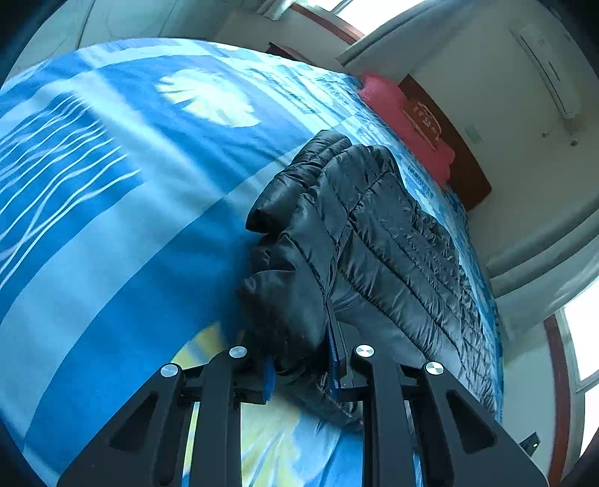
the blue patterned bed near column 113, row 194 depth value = 4.3 inches
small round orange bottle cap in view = no
